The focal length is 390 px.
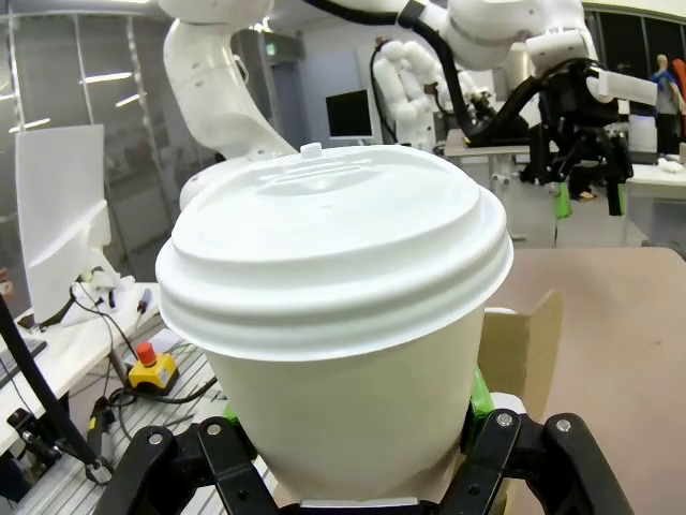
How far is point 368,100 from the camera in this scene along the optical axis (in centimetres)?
268.4

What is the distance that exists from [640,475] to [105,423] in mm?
810

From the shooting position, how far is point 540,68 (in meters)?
0.351

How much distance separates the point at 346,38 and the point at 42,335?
6.273m

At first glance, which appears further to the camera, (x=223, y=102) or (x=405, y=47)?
(x=405, y=47)

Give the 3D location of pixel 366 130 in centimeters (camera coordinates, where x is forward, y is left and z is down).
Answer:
(281.8, -17.1, -102.2)

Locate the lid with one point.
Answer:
(334, 248)

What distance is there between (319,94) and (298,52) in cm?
83.4

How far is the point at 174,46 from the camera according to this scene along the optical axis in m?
0.467

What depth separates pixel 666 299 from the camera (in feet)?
1.499

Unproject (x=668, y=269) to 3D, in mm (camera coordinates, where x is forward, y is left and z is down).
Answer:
(527, -585, 6)

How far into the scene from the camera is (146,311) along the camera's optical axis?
0.797m

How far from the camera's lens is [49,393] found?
35.8cm

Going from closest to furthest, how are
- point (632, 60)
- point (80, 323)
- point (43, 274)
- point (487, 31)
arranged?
point (487, 31) → point (43, 274) → point (80, 323) → point (632, 60)

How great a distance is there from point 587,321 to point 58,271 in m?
0.945

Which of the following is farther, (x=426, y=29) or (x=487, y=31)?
(x=426, y=29)

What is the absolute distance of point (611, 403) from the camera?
1.077 ft

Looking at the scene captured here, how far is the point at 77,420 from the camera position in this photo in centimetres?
64.8
